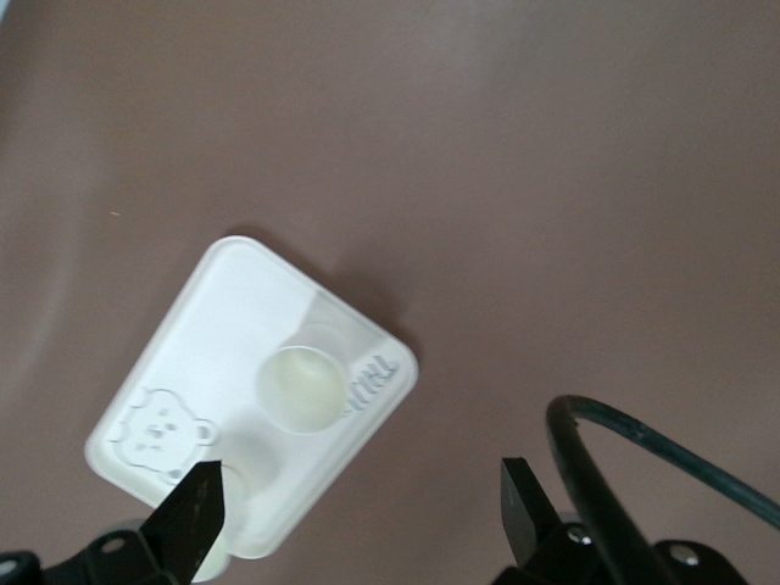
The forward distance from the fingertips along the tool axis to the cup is 221 mm.
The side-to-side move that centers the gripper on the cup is 59 mm to the left.
